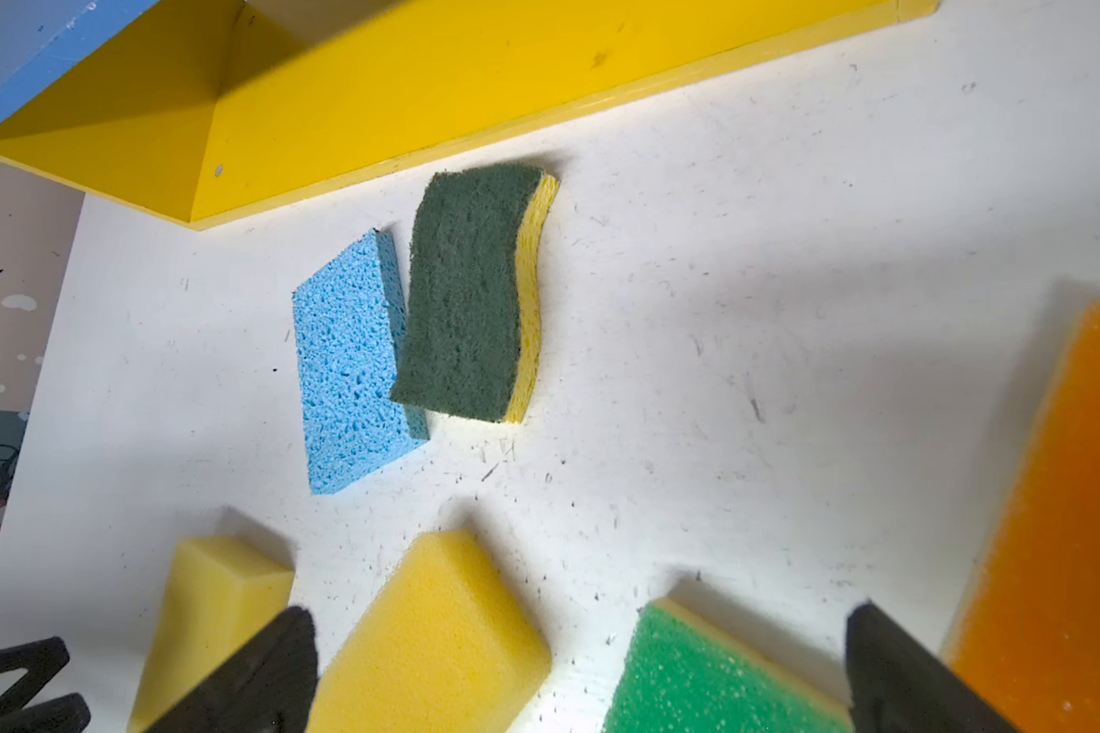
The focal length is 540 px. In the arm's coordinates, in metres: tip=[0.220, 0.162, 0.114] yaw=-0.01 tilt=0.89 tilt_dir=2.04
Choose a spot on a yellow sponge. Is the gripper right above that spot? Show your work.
Yellow sponge: at (433, 677)
Where the gripper would land: (737, 574)
Gap right in the picture ≈ -0.113 m
Gap up in the picture ≈ -0.038 m
Picture right, in the arm's axes = (cos(yaw), sin(yaw)) = (cos(-0.01), sin(-0.01)) = (1.000, -0.010)
Picture up, in the arm's axes = (-sin(yaw), cos(yaw)) = (0.010, 1.000)
Move = gap right × picture right + gap up × picture up = -0.113 × (1.000, -0.010) + (-0.038) × (0.010, 1.000) = (-0.113, -0.037) m
Goal = tip + move = (0.220, 0.162) + (-0.113, -0.037) = (0.107, 0.125) m
Length of the move = √((-0.113)² + (-0.037)²) = 0.119 m
Lined up (within 0.02 m)? 0.119 ≥ 0.02, so no
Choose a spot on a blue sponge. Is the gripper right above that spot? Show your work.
Blue sponge: at (364, 431)
Where the gripper would land: (737, 574)
Gap right in the picture ≈ -0.180 m
Gap up in the picture ≈ 0.054 m
Picture right, in the arm's axes = (cos(yaw), sin(yaw)) = (cos(-0.01), sin(-0.01)) = (1.000, -0.010)
Picture up, in the arm's axes = (-sin(yaw), cos(yaw)) = (0.010, 1.000)
Move = gap right × picture right + gap up × picture up = -0.180 × (1.000, -0.010) + 0.054 × (0.010, 1.000) = (-0.179, 0.056) m
Goal = tip + move = (0.220, 0.162) + (-0.179, 0.056) = (0.041, 0.218) m
Length of the move = √((-0.179)² + 0.056²) = 0.188 m
Lined up (within 0.02 m)? 0.188 ≥ 0.02, so no
